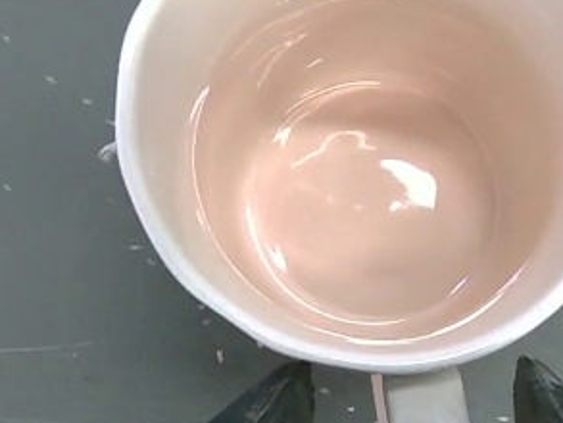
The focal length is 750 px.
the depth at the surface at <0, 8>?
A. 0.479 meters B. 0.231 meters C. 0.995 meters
B. 0.231 meters
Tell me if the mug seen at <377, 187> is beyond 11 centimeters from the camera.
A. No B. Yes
B. Yes
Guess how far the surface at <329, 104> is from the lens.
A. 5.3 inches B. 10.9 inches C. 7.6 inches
C. 7.6 inches
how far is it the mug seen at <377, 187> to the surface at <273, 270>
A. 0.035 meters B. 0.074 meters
A. 0.035 meters
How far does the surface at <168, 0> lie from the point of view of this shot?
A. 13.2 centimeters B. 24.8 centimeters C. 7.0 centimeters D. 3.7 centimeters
A. 13.2 centimeters
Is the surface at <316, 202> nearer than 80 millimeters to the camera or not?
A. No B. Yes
A. No
